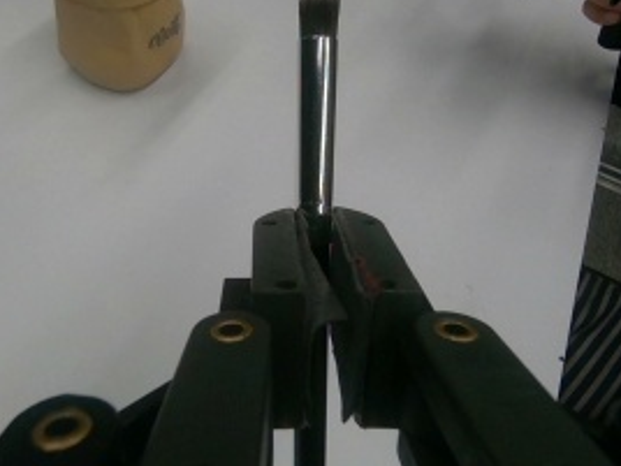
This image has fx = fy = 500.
Looking through the camera, the brush near (x=318, y=89) is about 8.8 centimeters away.
The distance from the camera to the surface at (x=290, y=70) comes out to 36.2 centimeters.
The depth of the surface at (x=351, y=96) is 35.9 centimeters.
The actual distance between the brush near (x=318, y=89) and the surface at (x=279, y=149) is close to 23.5 centimeters.
The distance between the lens and the surface at (x=453, y=253) is 30.2 centimeters.
The z-distance from the camera to the surface at (x=279, y=149) is 32.0 centimeters.
From where the picture was taken, the surface at (x=40, y=31) is about 33.9 centimeters away.
